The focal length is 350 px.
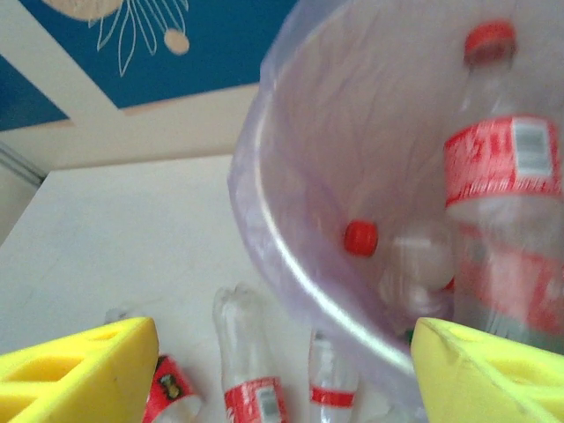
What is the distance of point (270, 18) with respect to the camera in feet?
1.36

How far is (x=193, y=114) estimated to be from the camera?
1.909 feet

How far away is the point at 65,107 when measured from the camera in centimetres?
63.0

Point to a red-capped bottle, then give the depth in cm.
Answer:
[502, 159], 19.1 cm

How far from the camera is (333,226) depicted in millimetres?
269

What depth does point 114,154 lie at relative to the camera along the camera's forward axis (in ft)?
2.40

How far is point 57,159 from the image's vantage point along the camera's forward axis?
31.10 inches

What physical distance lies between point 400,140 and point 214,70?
30.9 cm

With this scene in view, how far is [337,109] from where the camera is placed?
0.25m

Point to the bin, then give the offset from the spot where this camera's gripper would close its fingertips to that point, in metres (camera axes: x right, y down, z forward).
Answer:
(291, 256), offset (0.003, -0.017, 0.038)

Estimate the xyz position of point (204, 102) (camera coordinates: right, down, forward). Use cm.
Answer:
(-12.2, -17.5, 55.5)

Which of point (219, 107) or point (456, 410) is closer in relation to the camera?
point (456, 410)

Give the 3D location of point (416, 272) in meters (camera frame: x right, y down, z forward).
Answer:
(0.114, 0.051, 0.290)

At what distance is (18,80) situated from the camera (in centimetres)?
59.2

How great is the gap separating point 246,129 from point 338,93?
0.10 meters

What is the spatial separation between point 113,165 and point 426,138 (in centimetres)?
66.3

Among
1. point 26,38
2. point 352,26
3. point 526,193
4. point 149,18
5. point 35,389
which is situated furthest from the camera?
point 26,38

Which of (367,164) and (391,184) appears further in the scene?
(391,184)

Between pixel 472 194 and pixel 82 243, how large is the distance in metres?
0.66
